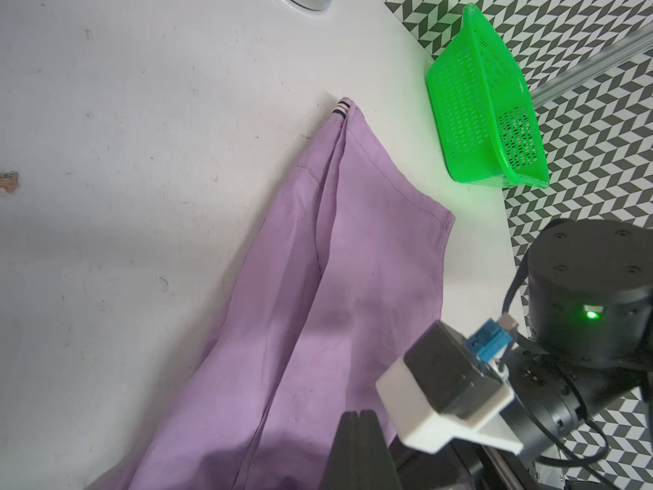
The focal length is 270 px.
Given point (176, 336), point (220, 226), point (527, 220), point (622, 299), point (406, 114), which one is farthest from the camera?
point (527, 220)

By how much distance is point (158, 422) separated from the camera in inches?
6.08

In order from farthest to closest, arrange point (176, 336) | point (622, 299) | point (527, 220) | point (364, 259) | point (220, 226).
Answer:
point (527, 220) → point (364, 259) → point (220, 226) → point (176, 336) → point (622, 299)

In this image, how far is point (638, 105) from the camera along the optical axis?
0.586 m

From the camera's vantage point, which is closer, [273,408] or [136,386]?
[136,386]

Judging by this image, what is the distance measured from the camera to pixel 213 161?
0.694 ft

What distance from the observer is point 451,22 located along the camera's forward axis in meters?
0.518

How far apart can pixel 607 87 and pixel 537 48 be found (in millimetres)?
206

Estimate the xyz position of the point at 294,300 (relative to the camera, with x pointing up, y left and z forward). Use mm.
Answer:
(-42, 24, 216)

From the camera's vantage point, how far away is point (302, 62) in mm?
306

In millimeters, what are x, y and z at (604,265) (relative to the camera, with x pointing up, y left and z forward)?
(-9, -139, 130)

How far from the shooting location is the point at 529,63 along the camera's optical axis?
2.116ft

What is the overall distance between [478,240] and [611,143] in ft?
1.322

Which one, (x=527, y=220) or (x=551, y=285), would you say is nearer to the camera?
(x=551, y=285)

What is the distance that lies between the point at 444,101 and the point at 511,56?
0.231 metres

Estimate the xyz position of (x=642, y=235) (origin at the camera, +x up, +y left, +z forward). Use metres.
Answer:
(0.005, -0.160, 0.132)

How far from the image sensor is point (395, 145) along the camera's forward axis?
41.3cm

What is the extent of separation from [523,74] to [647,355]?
0.710 m

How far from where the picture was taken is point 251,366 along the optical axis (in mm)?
173

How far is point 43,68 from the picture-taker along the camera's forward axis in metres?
0.160

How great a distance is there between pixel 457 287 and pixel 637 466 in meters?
0.575

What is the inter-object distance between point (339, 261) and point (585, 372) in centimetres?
18.7
